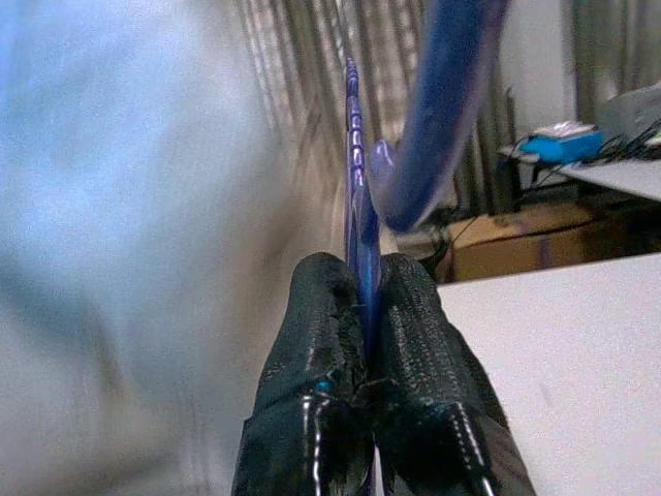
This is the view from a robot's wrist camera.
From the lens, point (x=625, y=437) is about 30 centimetres away.
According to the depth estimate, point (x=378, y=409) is 6 centimetres from the camera.
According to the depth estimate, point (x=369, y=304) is 8 centimetres from the camera.
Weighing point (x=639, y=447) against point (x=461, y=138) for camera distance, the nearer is point (x=461, y=138).
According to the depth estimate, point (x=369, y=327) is 8 centimetres from the camera.
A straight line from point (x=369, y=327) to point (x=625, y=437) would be 32 centimetres long.
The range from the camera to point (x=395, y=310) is 7 centimetres.
